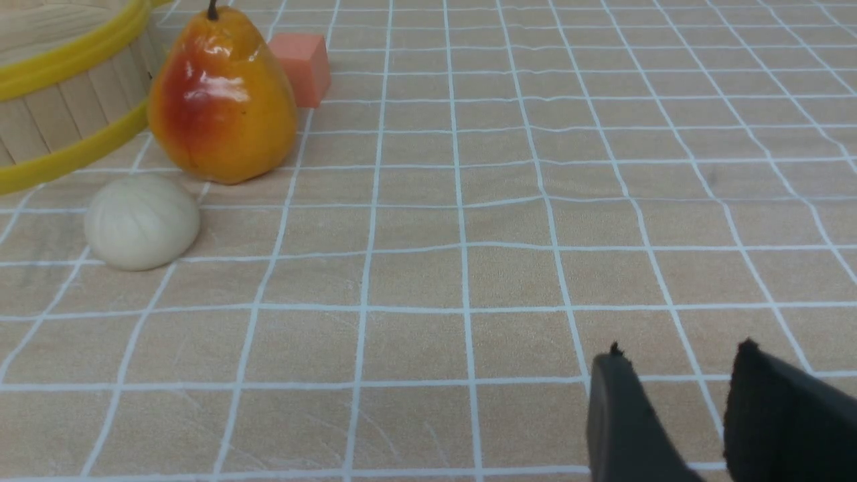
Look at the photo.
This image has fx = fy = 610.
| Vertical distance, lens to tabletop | 209 mm |
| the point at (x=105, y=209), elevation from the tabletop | 30 mm |
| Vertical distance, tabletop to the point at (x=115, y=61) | 47 mm |
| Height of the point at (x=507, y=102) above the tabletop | 0 mm |
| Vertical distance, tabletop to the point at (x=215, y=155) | 28 mm |
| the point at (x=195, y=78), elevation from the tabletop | 65 mm |
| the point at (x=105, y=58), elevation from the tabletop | 52 mm |
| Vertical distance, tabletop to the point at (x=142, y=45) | 45 mm |
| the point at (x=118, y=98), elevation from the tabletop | 27 mm |
